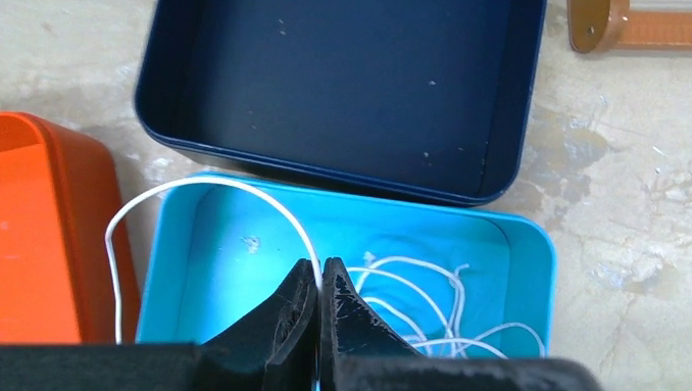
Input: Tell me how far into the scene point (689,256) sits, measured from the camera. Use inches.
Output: About 10.2 inches from the camera.
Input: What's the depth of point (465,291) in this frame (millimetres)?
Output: It's roughly 252 millimetres from the lens.
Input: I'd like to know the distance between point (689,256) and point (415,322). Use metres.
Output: 0.170 metres or so.
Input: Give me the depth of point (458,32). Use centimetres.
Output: Estimated at 26.6 centimetres.
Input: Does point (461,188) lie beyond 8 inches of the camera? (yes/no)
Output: Yes.
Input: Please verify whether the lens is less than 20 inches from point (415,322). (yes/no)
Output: Yes.
